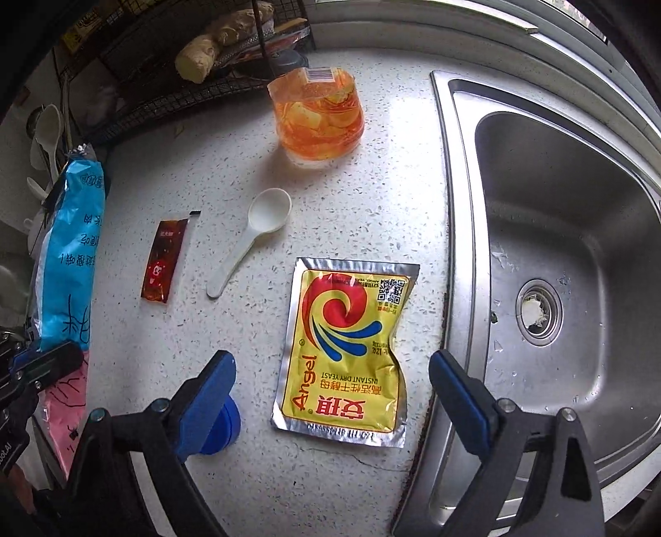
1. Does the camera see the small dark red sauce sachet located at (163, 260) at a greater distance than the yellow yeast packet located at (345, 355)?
yep
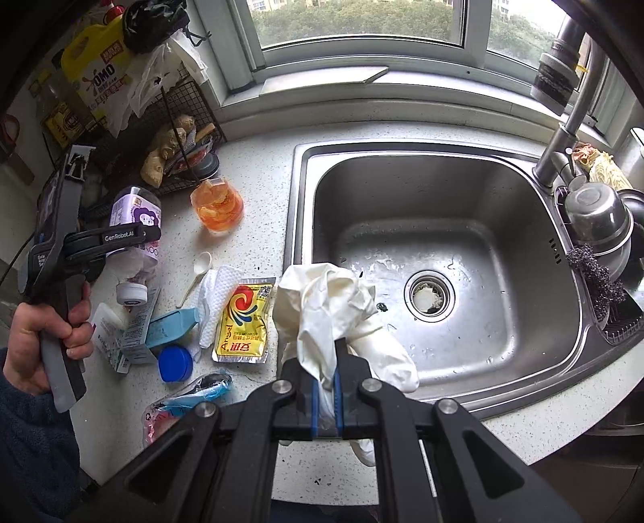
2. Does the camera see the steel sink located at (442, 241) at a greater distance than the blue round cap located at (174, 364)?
yep
